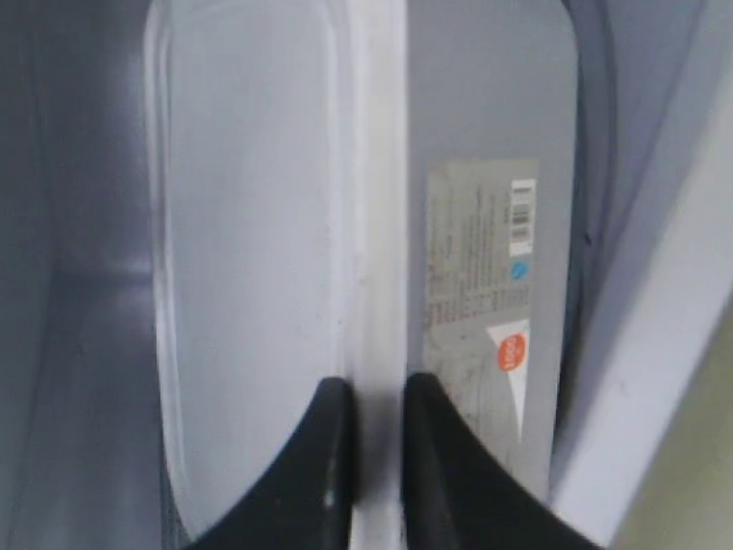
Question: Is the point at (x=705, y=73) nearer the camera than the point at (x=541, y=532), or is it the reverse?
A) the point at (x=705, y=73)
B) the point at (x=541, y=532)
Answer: B)

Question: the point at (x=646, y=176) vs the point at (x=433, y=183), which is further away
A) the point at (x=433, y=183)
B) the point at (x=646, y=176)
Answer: B)

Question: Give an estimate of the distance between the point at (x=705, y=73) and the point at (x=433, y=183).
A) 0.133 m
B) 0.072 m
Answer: B)

